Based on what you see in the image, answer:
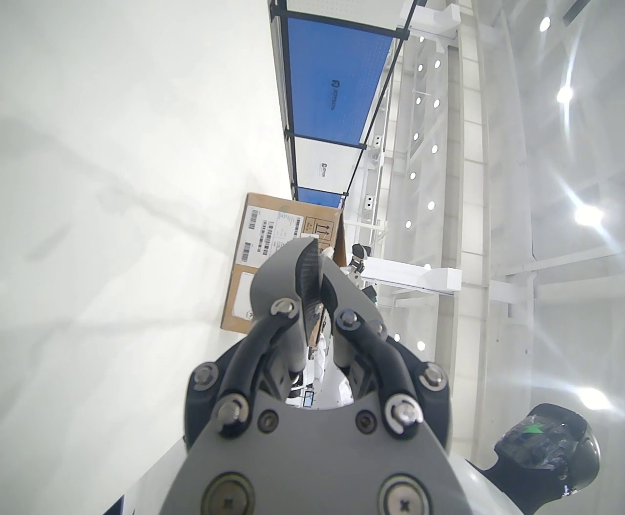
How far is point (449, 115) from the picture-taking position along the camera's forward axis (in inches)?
289.69

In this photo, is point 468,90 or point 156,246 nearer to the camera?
point 156,246

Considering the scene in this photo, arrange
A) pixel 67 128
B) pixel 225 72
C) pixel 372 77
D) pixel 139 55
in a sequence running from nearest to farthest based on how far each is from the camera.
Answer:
1. pixel 67 128
2. pixel 139 55
3. pixel 225 72
4. pixel 372 77

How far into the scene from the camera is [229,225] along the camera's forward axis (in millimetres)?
348

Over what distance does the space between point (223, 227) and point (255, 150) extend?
6.22 inches

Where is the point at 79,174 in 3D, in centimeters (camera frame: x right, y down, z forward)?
(-13.1, -4.5, 11.9)

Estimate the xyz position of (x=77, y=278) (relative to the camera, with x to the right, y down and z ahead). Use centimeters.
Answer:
(-14.2, 1.2, 12.9)

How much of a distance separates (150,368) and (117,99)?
222 mm

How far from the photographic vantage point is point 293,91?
8.343ft

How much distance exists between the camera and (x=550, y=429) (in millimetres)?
485

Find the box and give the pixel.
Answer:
(273, 243)

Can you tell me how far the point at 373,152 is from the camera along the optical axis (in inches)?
331.11

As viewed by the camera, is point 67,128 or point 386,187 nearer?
point 67,128

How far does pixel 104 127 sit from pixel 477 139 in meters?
8.716

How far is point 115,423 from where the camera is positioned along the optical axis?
0.585 feet

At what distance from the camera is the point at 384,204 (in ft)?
28.175

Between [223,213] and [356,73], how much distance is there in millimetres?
2632

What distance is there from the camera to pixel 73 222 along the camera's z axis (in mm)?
121
